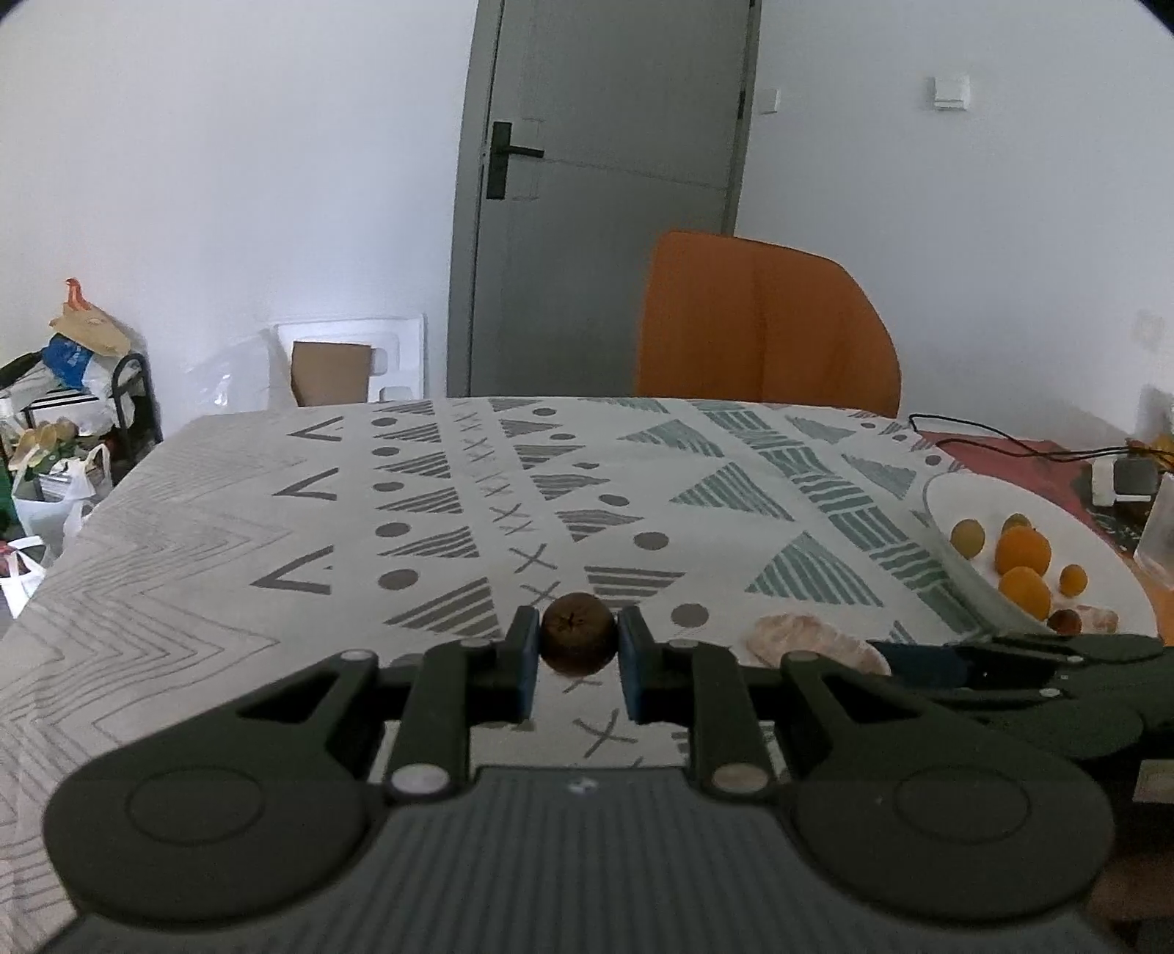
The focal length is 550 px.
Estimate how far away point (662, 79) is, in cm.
130.8
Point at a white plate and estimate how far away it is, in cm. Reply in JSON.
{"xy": [984, 498], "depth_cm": 33.2}
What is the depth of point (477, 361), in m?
1.615
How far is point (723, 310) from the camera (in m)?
0.720
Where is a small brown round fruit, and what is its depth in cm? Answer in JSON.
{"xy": [580, 637], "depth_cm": 13.4}
